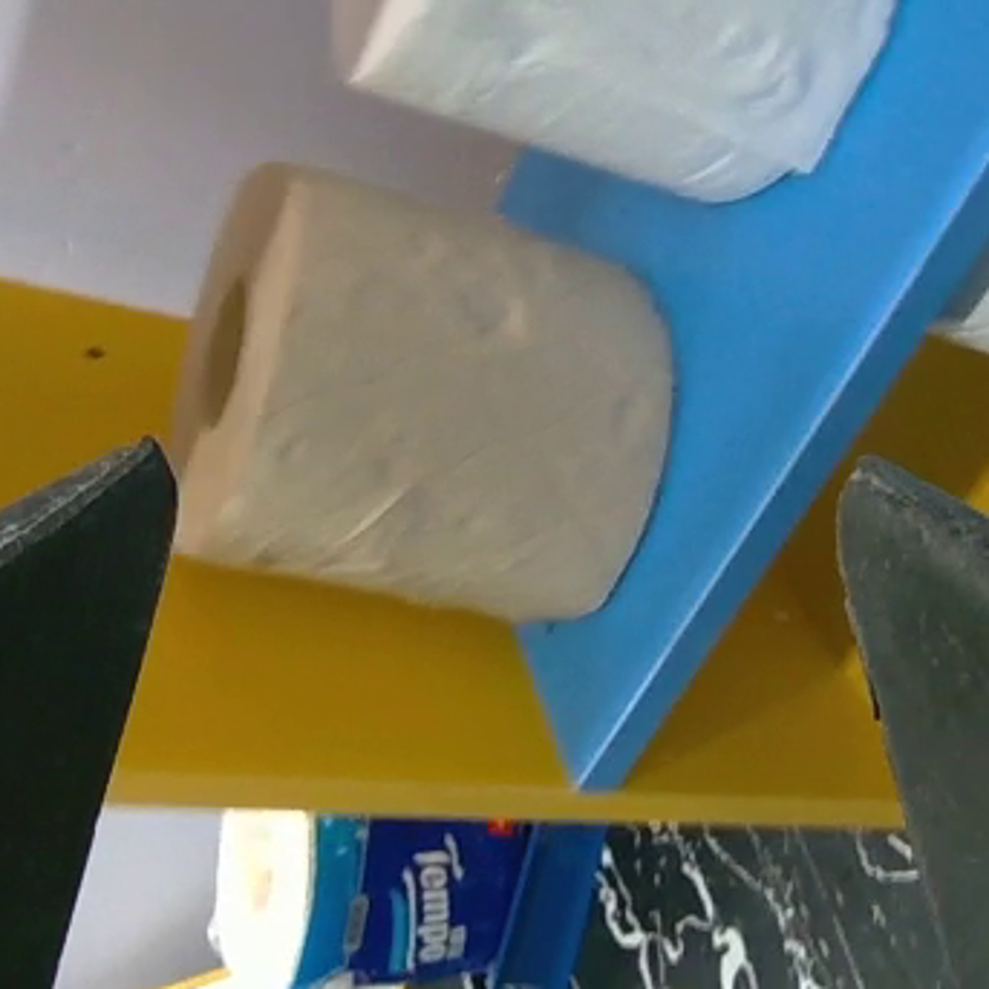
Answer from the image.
Compute the distance from the fingertips to the blue board at (x=800, y=292). (Unit: mm) No need to be exact.
Answer:
130
Compute the distance from the fingertips to the plastic-wrapped white roll at (x=422, y=410). (Unit: mm) No need to be exact.
Answer:
111
